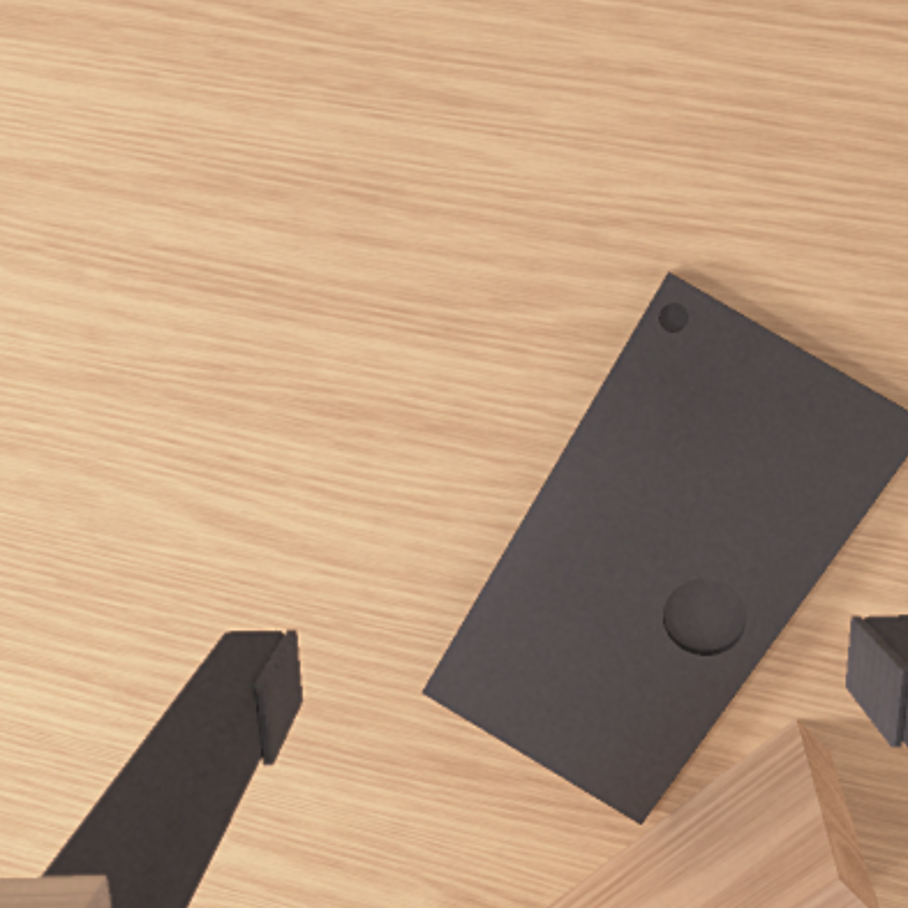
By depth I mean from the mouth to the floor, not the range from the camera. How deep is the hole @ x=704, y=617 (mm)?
roughly 5 mm

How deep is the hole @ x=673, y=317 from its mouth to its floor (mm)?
roughly 5 mm

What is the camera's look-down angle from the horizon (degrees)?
roughly 71 deg

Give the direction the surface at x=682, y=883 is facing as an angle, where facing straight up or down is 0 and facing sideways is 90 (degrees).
roughly 90 deg

